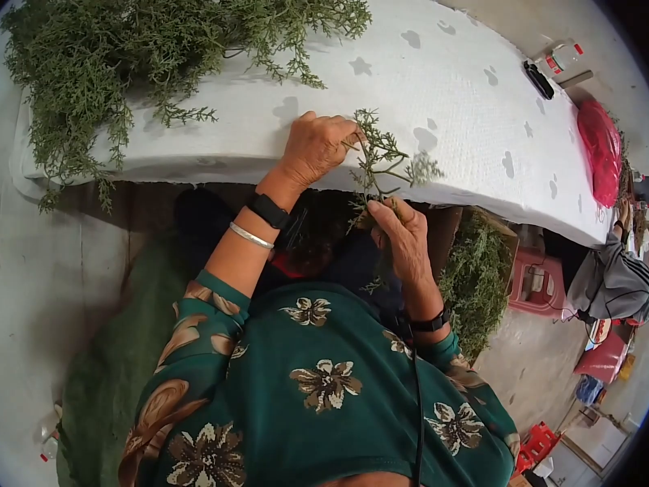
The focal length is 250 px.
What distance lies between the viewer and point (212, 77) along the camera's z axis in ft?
1.012

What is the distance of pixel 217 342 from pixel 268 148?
269mm

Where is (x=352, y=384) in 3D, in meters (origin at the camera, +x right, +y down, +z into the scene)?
(0.030, 0.132, 0.207)

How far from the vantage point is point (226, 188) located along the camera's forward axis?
595 mm

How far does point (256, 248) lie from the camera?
31.2cm

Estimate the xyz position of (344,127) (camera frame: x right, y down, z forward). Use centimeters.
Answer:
(2.8, -15.0, 29.6)

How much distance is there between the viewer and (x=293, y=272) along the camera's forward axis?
34.42 inches

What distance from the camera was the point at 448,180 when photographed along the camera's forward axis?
0.377 m

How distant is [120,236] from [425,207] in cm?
130.5

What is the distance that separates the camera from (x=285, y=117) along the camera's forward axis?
33.7 centimetres

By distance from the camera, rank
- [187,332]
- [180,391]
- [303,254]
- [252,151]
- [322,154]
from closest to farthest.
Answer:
[180,391]
[187,332]
[322,154]
[252,151]
[303,254]

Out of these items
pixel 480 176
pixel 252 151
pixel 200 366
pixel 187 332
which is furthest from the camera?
pixel 480 176

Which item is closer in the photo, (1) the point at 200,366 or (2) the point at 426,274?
(1) the point at 200,366

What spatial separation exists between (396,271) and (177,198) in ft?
2.011

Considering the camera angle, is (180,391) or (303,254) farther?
(303,254)

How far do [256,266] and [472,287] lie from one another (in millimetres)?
589

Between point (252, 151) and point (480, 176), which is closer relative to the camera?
point (252, 151)

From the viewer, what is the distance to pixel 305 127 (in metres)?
0.288

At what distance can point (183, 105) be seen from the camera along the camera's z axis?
1.007 feet

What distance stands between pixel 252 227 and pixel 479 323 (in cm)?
67.4

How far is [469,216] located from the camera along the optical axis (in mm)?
614

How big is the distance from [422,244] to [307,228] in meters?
0.555

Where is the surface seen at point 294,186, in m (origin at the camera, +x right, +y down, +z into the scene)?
(-0.037, -0.073, 0.311)
